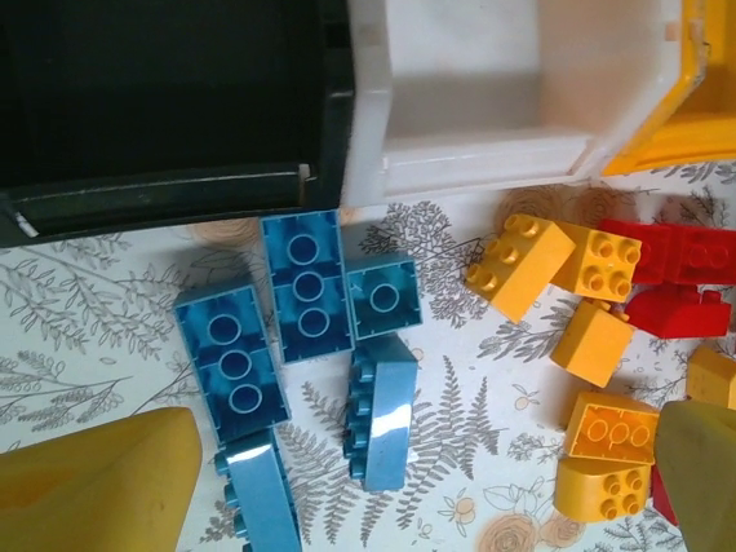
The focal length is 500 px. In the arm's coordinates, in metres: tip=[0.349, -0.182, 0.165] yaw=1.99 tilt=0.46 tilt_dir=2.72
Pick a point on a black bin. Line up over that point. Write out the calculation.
Black bin: pixel (155, 61)
Where the gripper would land: (320, 281)
Error right in the picture ≈ -0.058 m
Error up in the picture ≈ 0.091 m
Picture right, in the arm's axes = (cos(yaw), sin(yaw)) = (cos(1.99), sin(1.99)) = (-0.407, 0.913)
Picture up, in the arm's axes = (-sin(yaw), cos(yaw)) = (-0.913, -0.407)
Move = error right × picture right + error up × picture up = -0.058 × (-0.407, 0.913) + 0.091 × (-0.913, -0.407) = (-0.059, -0.090) m
Target = tip + move = (0.349, -0.182) + (-0.059, -0.090) = (0.290, -0.272) m
Length of the move = √((-0.059)² + (-0.090)²) = 0.108 m
Lined up to begin with (within 0.02 m)? 0.108 ≥ 0.02, so no
